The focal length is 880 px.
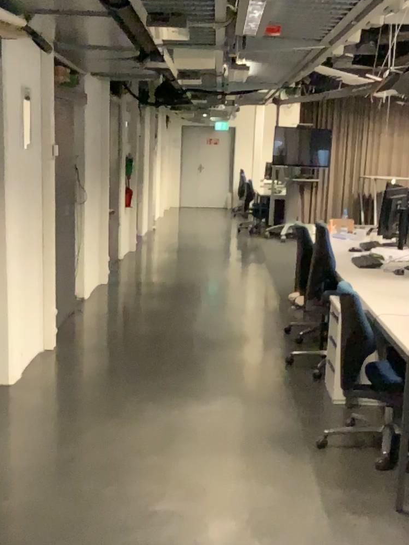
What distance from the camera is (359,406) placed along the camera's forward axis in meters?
4.94

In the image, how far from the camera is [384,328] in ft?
13.7

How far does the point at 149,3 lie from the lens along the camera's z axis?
3.73 meters

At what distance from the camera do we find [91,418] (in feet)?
16.1
